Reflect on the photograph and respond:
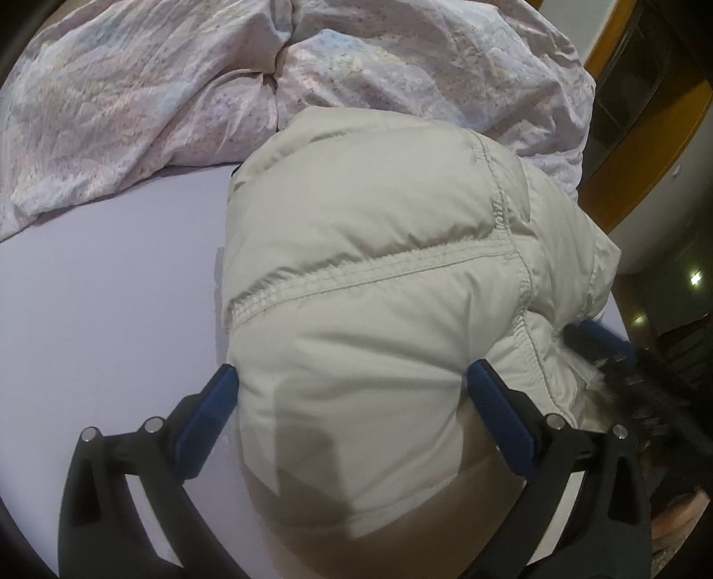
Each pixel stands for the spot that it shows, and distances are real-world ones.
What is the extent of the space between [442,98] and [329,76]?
0.463 ft

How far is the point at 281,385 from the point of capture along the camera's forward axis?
0.09 m

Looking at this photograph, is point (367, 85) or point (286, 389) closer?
point (286, 389)

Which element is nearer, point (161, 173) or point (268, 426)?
point (268, 426)

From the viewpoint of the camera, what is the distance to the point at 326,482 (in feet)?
0.29

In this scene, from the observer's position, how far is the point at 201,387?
0.470 ft

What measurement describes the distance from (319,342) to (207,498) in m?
0.12

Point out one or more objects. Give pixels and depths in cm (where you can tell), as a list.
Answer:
- crumpled pale floral duvet (133,89)
- cream puffer jacket (379,285): 9.9 cm
- lavender bed sheet (111,289)

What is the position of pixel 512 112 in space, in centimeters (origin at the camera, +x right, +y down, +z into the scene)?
(21.9, -24.9, 27.5)

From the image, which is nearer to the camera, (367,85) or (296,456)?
(296,456)

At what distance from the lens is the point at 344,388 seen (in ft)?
0.30

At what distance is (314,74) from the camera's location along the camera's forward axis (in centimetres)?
22.8

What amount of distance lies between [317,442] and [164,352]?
0.13 m

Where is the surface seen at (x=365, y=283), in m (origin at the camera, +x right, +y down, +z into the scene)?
(0.004, -0.003, 0.099)

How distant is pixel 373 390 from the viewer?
0.09m

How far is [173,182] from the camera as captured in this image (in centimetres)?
24.5

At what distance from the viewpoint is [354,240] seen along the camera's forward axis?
0.10 metres

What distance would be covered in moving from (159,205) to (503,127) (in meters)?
0.44
